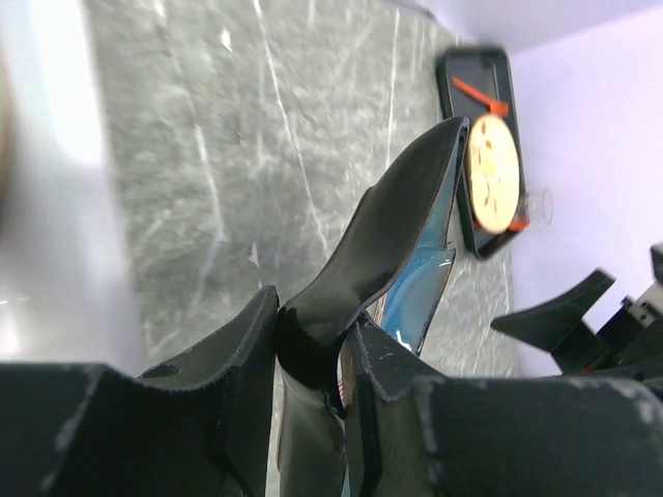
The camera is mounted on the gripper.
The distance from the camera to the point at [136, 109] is 31.0 centimetres.
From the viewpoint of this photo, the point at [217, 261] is 35.9 centimetres away.
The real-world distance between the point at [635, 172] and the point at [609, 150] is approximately 5.6 centimetres.
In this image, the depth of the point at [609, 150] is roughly 71.0 centimetres.
